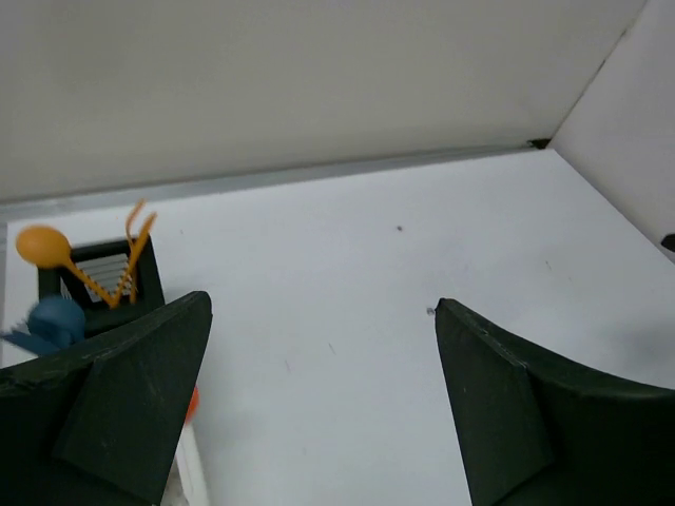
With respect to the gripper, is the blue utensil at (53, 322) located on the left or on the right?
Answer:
Left
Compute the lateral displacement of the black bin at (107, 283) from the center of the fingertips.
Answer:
Left 10 in
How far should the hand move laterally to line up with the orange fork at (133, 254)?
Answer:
Left 8 in
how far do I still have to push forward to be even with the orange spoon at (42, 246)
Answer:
7 in
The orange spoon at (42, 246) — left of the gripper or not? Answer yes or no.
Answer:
Yes
